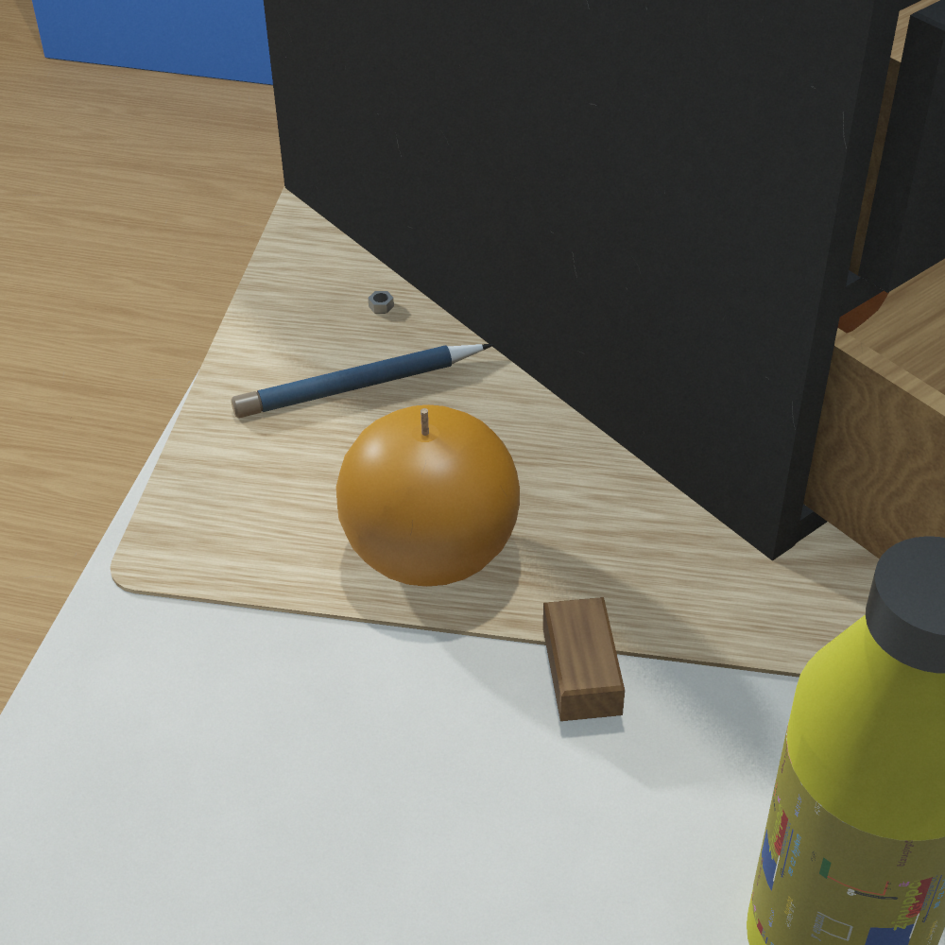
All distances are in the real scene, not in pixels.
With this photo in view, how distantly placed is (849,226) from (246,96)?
2179 mm

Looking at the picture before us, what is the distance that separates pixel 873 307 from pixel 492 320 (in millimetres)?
153

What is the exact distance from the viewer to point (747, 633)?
535 millimetres

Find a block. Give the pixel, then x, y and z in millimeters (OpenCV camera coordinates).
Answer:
[583, 660], at (37, 62, 507)

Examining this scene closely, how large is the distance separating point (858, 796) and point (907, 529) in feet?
0.582

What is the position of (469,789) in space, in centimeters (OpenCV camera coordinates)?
(-0.1, 10.1, 49.3)

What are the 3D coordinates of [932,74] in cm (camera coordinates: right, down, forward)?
(12.7, -11.0, 42.6)

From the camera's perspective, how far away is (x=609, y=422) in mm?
604

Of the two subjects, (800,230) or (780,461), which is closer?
(800,230)

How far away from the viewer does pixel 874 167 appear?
0.461 m

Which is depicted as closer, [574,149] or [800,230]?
[800,230]

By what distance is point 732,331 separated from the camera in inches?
20.35

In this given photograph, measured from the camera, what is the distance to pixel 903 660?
0.346 metres

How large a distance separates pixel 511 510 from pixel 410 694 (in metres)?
0.071

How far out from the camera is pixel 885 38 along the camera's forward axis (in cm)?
42.0

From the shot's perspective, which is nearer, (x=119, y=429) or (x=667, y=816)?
(x=667, y=816)

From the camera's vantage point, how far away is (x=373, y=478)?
0.517m

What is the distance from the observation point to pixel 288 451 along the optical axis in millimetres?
604
